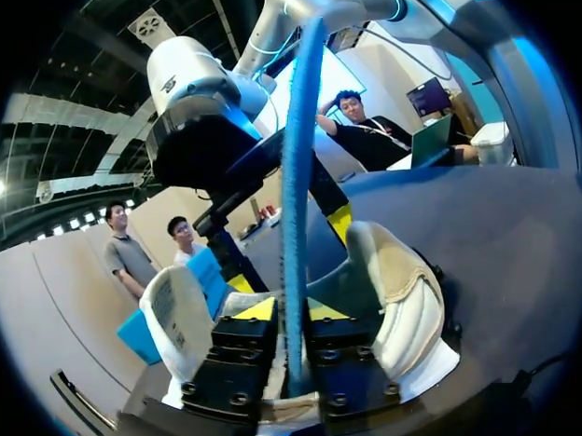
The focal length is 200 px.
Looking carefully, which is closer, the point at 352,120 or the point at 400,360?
the point at 400,360

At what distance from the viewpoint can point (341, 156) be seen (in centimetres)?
186.0

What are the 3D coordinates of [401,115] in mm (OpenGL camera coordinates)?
(1331, 1257, -1876)

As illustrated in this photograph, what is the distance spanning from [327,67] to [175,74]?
68.00 inches

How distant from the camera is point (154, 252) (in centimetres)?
200.0

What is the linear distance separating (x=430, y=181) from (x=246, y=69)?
1.956ft

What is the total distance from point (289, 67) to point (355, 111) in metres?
0.84

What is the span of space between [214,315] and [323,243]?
0.33m

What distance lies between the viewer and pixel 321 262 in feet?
1.18

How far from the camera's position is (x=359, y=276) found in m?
0.12

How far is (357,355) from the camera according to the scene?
0.06m

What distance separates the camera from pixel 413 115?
1874mm

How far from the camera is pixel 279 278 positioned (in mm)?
418

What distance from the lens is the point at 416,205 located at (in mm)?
295

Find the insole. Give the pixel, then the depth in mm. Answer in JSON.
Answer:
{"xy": [293, 182], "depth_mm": 65}

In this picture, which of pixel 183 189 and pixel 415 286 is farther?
pixel 183 189

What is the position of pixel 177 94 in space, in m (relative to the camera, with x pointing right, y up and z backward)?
(-0.109, 0.120, -0.139)

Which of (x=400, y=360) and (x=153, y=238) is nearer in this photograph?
(x=400, y=360)
